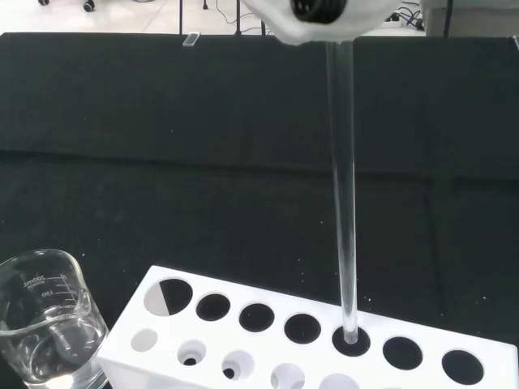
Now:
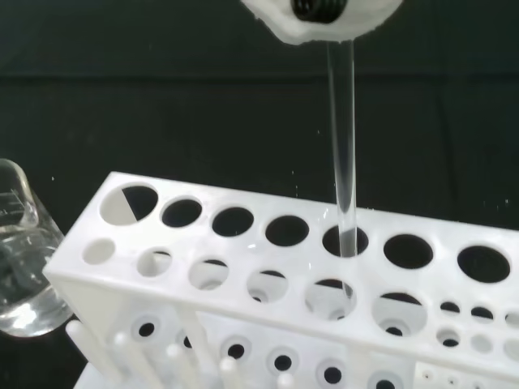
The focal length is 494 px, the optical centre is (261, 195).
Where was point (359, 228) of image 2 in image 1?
[361, 329]
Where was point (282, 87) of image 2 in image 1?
[289, 175]
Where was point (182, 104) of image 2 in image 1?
[200, 186]
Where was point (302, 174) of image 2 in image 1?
[306, 260]
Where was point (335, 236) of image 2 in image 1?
[341, 334]
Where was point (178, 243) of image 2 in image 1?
[211, 335]
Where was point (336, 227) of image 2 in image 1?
[343, 326]
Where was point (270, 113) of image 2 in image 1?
[278, 199]
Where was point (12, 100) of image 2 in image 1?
[44, 173]
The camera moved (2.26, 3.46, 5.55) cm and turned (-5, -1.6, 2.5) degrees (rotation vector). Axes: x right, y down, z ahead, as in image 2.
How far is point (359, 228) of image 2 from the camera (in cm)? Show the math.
In image 1: (361, 329)
Lens distortion: small
Without the rotation = (361, 329) rotated by (5, 1.6, -2.5) degrees = (378, 280)
Shift in y = 280 − 228 = 52 px
Pixels from centre = 280 − 195 = 85 px
Depth = (focal length × move down − pixels from centre × move ahead) / shift = (494 × 3.46 − 85 × 5.55) / 52 = (1709.24 − 471.75) / 52 = 1237.49 / 52 = 23.8 cm
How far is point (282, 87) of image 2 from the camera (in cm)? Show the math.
In image 1: (289, 175)
Lens distortion: small
Without the rotation = (289, 175) rotated by (5, 1.6, -2.5) degrees = (301, 130)
Shift in y = 130 − 87 = 43 px
Pixels from centre = 130 − 195 = -65 px
Depth = (focal length × move down − pixels from centre × move ahead) / shift = (494 × 3.46 − (-65) × 5.55) / 43 = (1709.24 − (-360.75)) / 43 = 2069.99 / 43 = 48.1 cm
